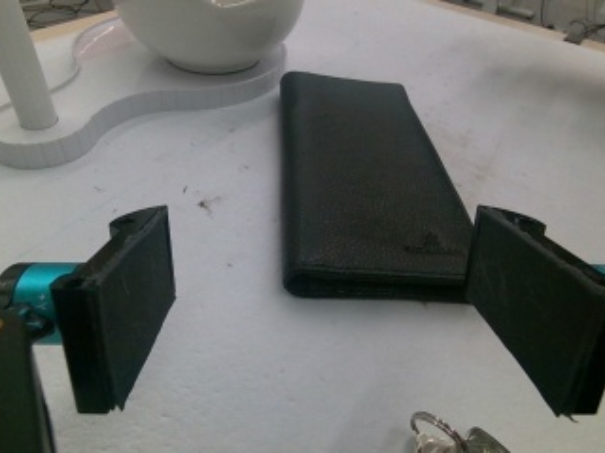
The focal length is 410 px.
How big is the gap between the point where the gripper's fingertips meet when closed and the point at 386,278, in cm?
6.9

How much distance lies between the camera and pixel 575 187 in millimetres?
271

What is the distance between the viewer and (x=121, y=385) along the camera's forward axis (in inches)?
2.93

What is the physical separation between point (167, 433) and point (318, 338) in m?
0.065

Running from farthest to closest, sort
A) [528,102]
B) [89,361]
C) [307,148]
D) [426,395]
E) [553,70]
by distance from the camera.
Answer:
[553,70] → [528,102] → [307,148] → [426,395] → [89,361]

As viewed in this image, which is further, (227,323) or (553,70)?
(553,70)

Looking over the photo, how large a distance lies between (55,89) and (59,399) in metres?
0.206

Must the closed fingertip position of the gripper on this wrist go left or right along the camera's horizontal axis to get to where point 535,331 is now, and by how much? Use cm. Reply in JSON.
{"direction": "right", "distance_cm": 4.2}

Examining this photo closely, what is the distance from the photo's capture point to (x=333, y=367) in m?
0.159

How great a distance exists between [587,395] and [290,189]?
0.153 metres

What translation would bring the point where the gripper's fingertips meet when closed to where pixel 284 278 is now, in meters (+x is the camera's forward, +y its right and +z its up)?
(0.058, -0.012, -0.014)

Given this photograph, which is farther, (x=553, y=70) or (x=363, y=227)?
(x=553, y=70)

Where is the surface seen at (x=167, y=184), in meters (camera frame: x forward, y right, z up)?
(0.223, -0.075, 0.023)

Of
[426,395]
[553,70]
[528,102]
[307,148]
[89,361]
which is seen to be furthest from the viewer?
[553,70]

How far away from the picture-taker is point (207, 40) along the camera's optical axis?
0.258m

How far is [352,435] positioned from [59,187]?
7.32 inches

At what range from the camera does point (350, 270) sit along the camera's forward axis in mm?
171

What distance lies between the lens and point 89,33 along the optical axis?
331mm

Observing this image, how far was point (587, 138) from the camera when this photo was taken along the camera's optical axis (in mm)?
322

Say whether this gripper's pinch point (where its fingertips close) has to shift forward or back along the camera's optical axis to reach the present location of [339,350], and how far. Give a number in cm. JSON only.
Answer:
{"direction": "forward", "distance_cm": 5.1}

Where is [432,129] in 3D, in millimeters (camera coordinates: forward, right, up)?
(304, 94, 71)

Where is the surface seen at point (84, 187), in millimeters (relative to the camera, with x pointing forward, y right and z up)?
(213, -117, 21)

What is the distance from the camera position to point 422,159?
241 millimetres

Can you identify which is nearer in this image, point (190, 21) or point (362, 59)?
point (190, 21)

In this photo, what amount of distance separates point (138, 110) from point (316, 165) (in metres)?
0.133

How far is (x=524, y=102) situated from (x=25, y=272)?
0.386 metres

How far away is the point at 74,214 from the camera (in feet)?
0.650
